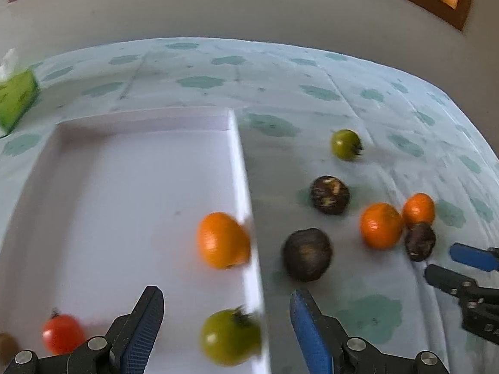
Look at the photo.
**If a vertical line swept across the image from right to left, which would it hit last: the red cherry tomato at (63, 332) or the green tomato at (229, 336)?
(A) the green tomato (B) the red cherry tomato**
B

**If this photo were rotated 90 degrees clockwise, would the dark wrinkled fruit at (306, 252) be above or below the red cherry tomato at (63, 332)?
(A) below (B) above**
A

**A caption banner slides in from one edge of the photo. From which edge, top or bottom, must it come to cover the smaller orange at (223, 239) before the red cherry tomato at (63, 332)?
(A) top (B) bottom**
A

**To increase the gap between the smaller orange at (223, 239) and the dark wrinkled fruit at (306, 252) by moving only the smaller orange at (223, 239), do I sweep it left or right in the image?
(A) right (B) left**
B

